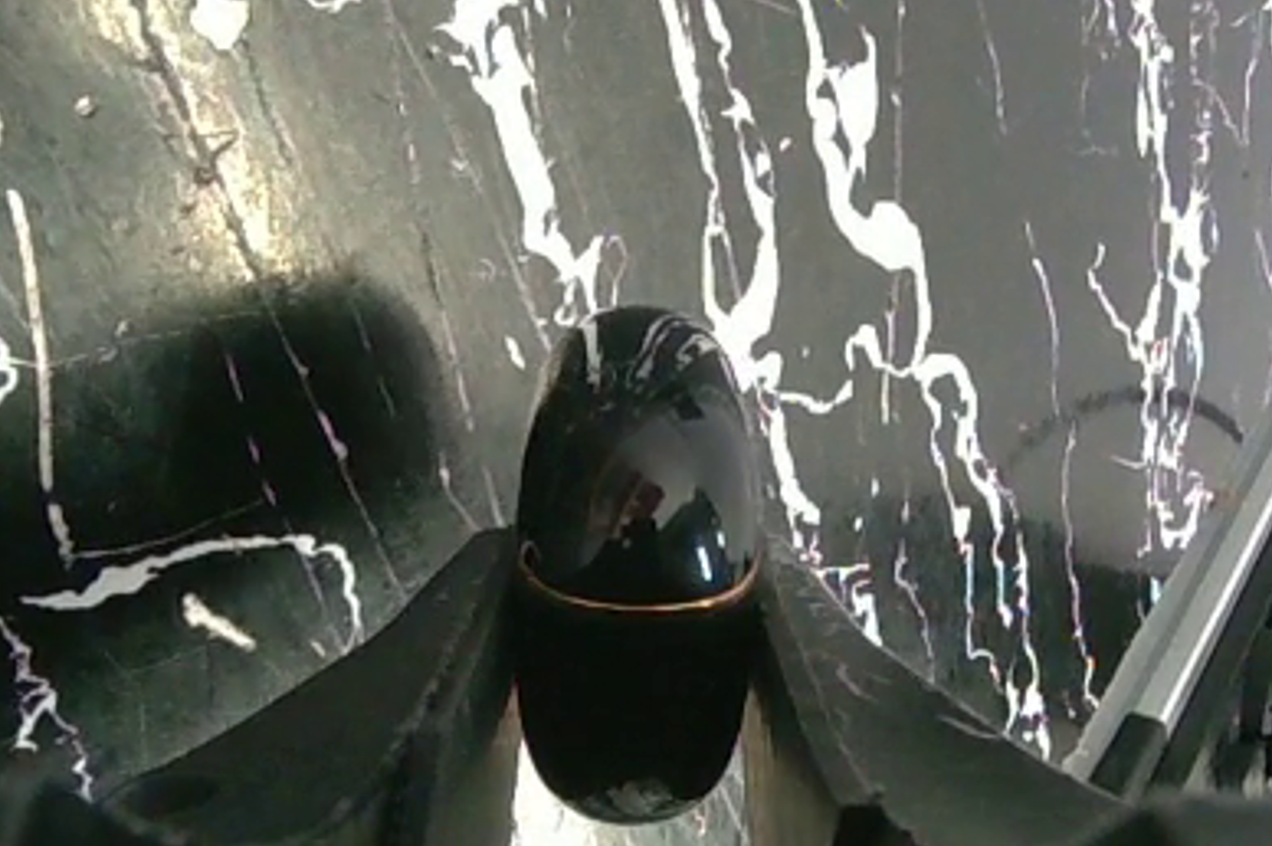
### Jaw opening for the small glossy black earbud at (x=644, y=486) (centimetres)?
2.2

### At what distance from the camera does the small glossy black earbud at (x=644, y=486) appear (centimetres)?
11.6

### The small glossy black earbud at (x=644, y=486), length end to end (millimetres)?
52

